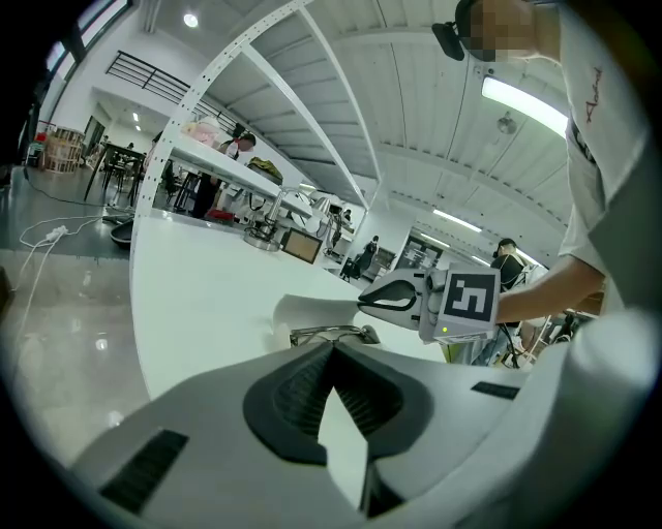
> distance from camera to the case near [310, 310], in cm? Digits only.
21.5
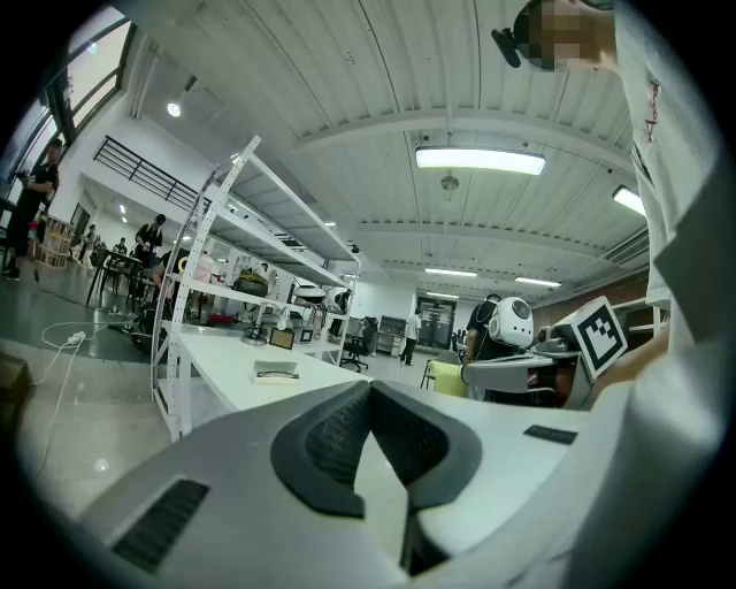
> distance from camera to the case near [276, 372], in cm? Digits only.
54.2
